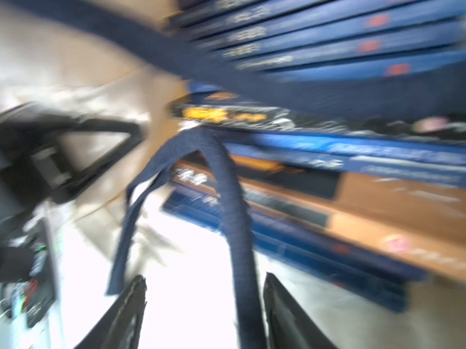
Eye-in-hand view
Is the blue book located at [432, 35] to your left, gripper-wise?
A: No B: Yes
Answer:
A
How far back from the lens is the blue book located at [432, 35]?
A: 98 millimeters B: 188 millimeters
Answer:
A
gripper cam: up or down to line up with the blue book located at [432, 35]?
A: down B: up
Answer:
B
